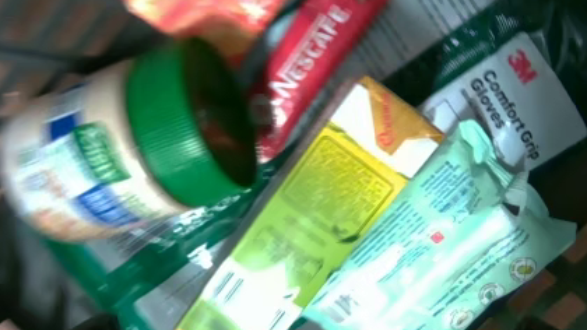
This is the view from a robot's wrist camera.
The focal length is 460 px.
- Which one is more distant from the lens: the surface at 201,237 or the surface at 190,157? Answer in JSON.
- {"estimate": "surface at 201,237"}
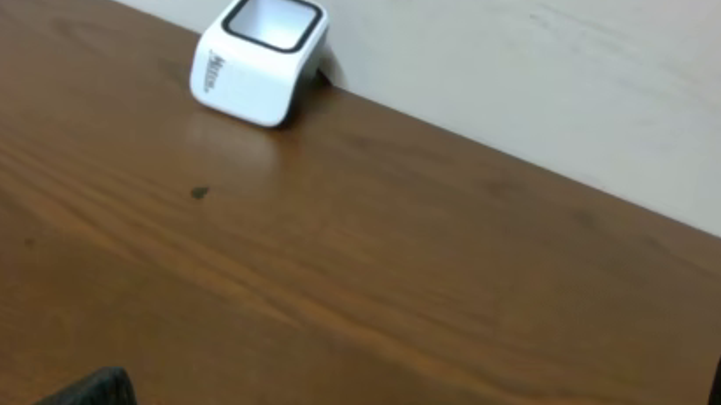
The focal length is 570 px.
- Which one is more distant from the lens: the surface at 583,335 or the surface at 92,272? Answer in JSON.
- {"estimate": "surface at 583,335"}
